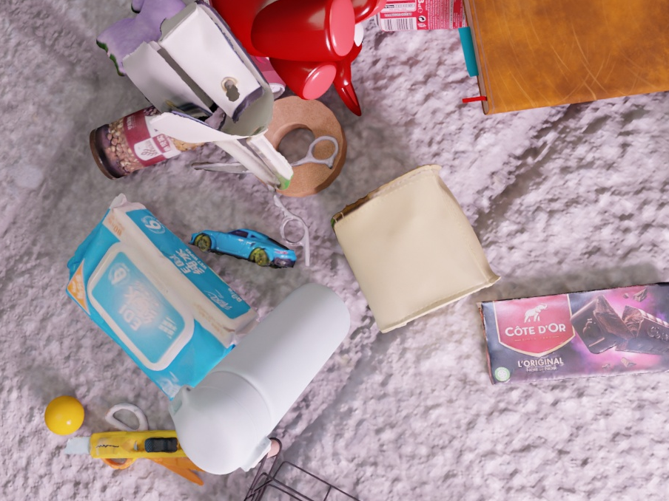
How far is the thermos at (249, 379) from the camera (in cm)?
55.5
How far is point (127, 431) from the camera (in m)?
0.68
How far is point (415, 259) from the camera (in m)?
0.55
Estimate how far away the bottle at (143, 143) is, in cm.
68.4
